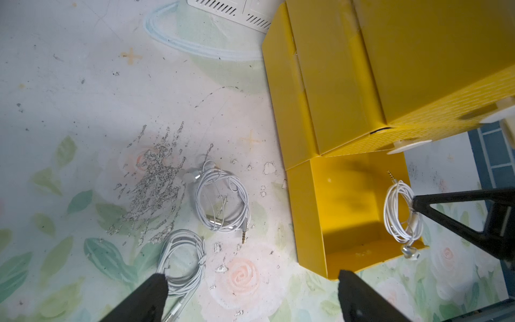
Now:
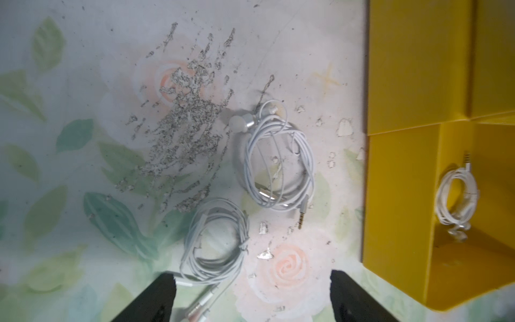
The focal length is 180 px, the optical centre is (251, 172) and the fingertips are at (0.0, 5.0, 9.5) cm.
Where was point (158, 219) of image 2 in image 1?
[137, 251]
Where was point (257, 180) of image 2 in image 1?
[208, 213]
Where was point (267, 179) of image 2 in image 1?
[216, 211]
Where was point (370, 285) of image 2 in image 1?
[315, 284]
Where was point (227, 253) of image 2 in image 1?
[191, 271]
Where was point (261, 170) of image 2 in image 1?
[211, 205]
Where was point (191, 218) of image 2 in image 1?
[161, 247]
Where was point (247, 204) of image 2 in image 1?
[203, 231]
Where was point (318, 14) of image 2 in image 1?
[238, 103]
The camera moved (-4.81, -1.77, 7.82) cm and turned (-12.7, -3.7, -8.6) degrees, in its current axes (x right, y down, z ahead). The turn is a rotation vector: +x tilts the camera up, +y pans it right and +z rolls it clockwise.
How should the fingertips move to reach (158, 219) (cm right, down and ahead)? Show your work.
Same point in image 1: (137, 251)
Lens distortion: small, but non-square pixels can throw off triangulation
Depth ≈ 13.9 cm
Right of the camera ≈ -7.2 cm
Down from the camera ≈ 3.4 cm
Offset = (right, down, depth) - fingertips = (-7.2, 3.4, 13.9) - (0.0, 5.0, 9.5) = (-7.2, -1.6, 4.4) cm
Between the fingers? no
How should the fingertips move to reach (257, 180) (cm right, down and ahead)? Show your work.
Same point in image 1: (208, 213)
Lens distortion: small
Corrected for the turn = (208, 213) rotated by (12.7, 3.7, 8.6) degrees = (218, 167)
Parallax in x = 218 - 257 = -39 px
Pixels from centre = 218 - 251 = -33 px
Depth = (focal length * move right - pixels from centre * move ahead) / parallax = (180 * (-4.81) - (-33) * 7.82) / (-39) = (-865.8 - (-258.06)) / (-39) = -607.74 / (-39) = 15.6 cm
Right of the camera = (x - centre x) * depth / focal length = (257 - 251) * 15.6 / 180 = 0.5 cm
Down from the camera = (y - centre y) * depth / focal length = (180 - 172) * 15.6 / 180 = 0.7 cm
Offset = (right, down, depth) - fingertips = (0.5, 0.7, 15.6) - (0.0, 5.0, 9.5) = (0.5, -4.3, 6.1) cm
Between the fingers? no
